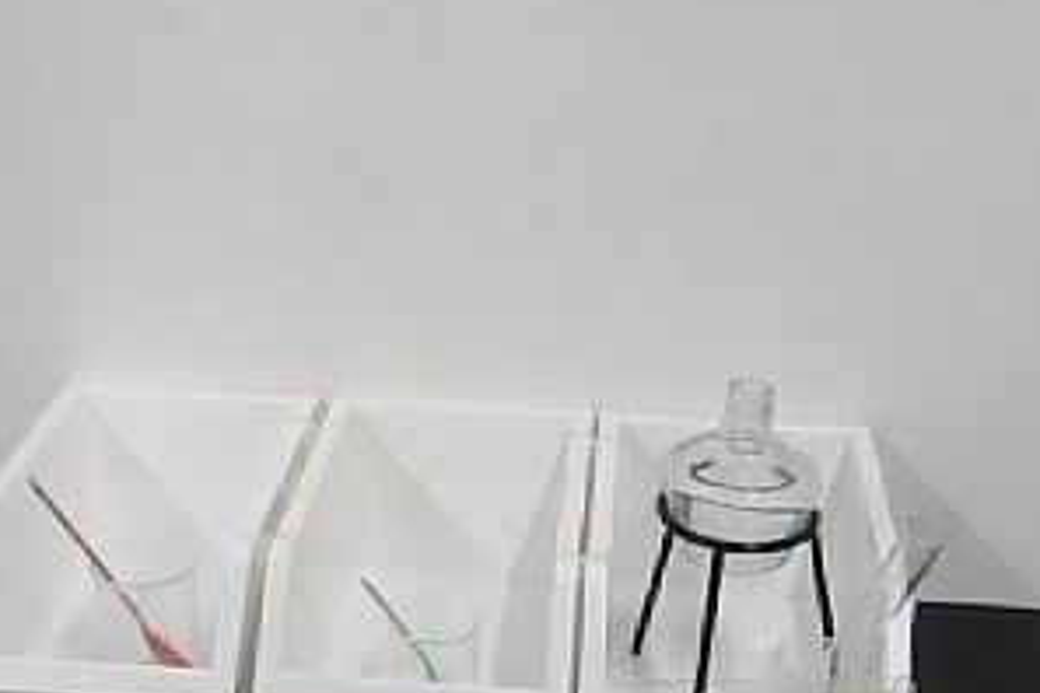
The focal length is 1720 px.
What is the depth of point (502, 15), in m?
0.915
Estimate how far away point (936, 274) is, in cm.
94.4
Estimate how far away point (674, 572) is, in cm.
101.0
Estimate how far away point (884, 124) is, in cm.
91.4
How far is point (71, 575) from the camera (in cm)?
101.1
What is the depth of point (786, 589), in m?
1.011
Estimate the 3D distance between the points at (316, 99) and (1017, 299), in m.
0.400
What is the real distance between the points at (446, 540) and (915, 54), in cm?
38.4
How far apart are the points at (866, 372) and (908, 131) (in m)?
0.137
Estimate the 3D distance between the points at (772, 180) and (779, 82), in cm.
5.2
